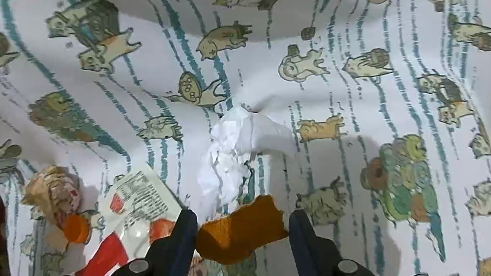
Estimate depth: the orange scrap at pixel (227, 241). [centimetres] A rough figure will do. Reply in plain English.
Along the camera's viewing axis, the orange scrap at pixel (227, 241) is 11 centimetres out.
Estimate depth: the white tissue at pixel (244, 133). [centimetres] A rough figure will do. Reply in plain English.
Along the camera's viewing axis, the white tissue at pixel (244, 133) is 20 centimetres out.
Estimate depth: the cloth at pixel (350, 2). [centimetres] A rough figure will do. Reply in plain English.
Along the camera's viewing axis, the cloth at pixel (350, 2) is 17 centimetres out.
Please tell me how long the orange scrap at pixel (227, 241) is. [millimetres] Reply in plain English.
The longest side of the orange scrap at pixel (227, 241) is approximately 41 millimetres.
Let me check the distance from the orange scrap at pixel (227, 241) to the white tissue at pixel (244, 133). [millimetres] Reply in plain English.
The direct distance between the orange scrap at pixel (227, 241) and the white tissue at pixel (244, 133) works out to 105 millimetres.
